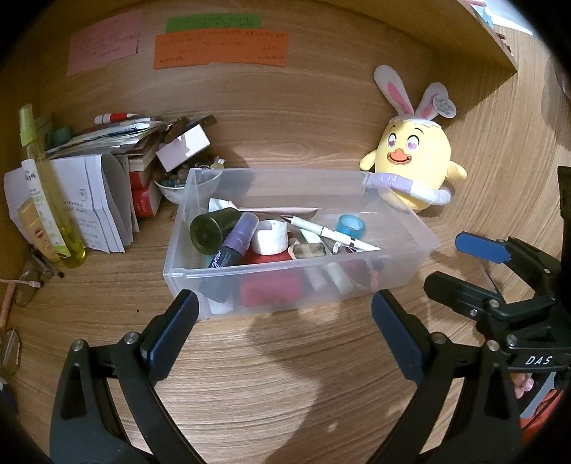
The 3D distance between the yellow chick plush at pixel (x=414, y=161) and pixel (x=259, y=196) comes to twenty-five centimetres.
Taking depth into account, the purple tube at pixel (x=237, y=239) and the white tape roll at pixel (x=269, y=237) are four centimetres apart.
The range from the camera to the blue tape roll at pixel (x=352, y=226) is twenty-nine centimetres.
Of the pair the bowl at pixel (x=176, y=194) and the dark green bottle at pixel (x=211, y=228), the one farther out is the bowl.
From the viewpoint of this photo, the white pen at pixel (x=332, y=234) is twenty-six centimetres away.
